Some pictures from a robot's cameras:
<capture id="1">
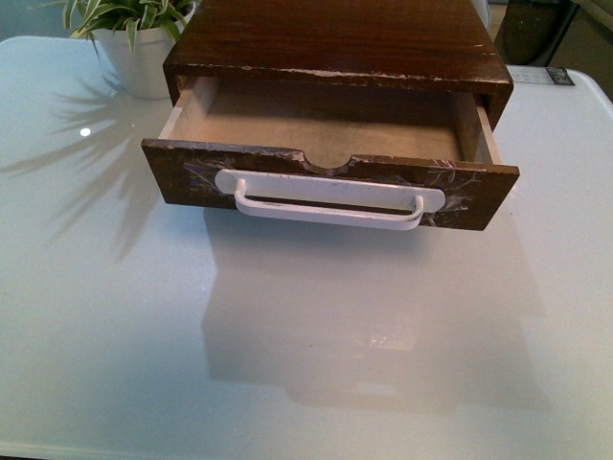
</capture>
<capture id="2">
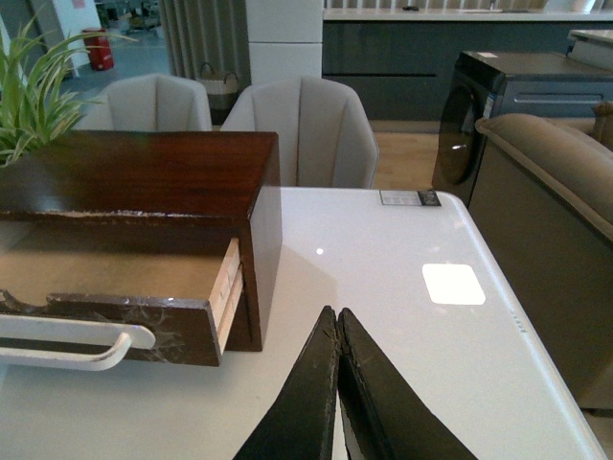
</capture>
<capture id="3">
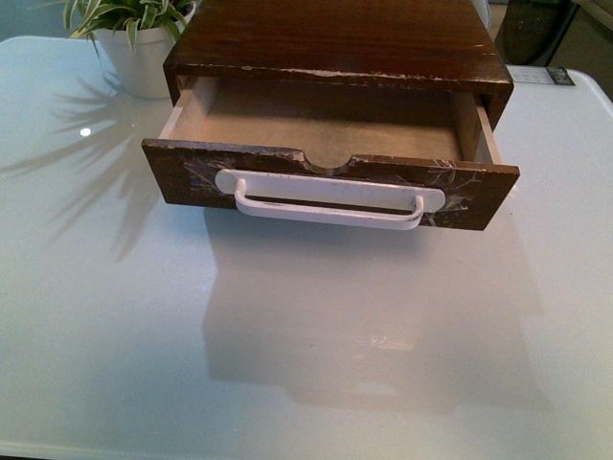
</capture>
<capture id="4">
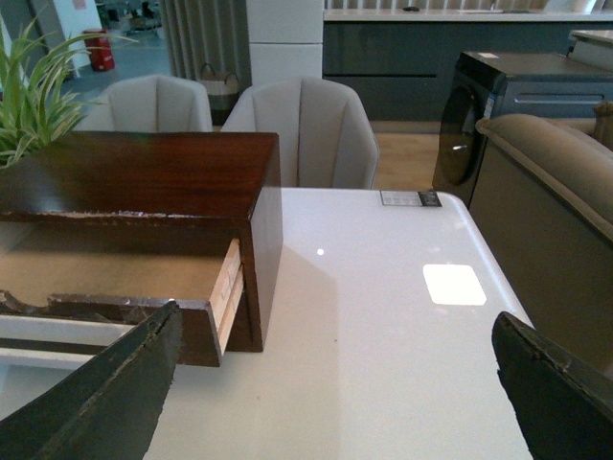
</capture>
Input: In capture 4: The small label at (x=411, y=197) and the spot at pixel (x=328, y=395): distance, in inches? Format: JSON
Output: {"result_in": 21.6}
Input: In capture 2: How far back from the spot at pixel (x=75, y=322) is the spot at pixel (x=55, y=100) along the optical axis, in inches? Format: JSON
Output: {"result_in": 15.8}
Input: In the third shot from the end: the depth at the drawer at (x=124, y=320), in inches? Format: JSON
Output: {"result_in": 12.5}
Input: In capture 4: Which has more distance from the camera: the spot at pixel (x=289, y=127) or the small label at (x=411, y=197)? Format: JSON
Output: {"result": "spot at pixel (x=289, y=127)"}
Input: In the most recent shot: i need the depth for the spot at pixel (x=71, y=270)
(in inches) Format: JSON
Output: {"result_in": 17.3}
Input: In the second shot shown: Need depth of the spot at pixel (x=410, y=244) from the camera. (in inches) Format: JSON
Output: {"result_in": 29.0}
